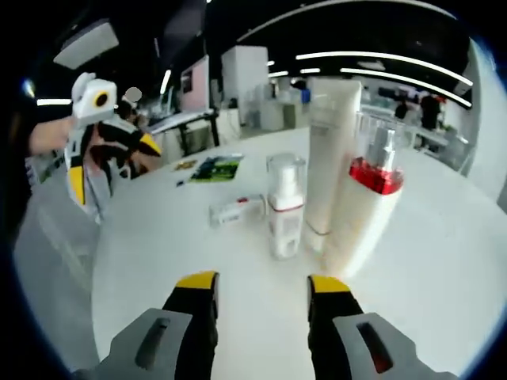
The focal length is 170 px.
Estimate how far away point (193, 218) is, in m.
0.263
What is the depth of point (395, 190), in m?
0.090
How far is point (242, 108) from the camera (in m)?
4.001
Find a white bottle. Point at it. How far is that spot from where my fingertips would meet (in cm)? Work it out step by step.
Where the fingertips would meet: pixel (278, 266), depth ≈ 12.8 cm
White bottle: pixel (286, 168), depth ≈ 12.9 cm
Forward = object depth - fingertip depth = 12.9 - 12.8 = 0.1 cm
Right of the fingertips ≈ 0.6 cm
Down from the fingertips ≈ -7.8 cm
Total distance = √(forward² + right² + down²) = √(0.1² + 0.6² + (-7.8)²) = 7.8 cm
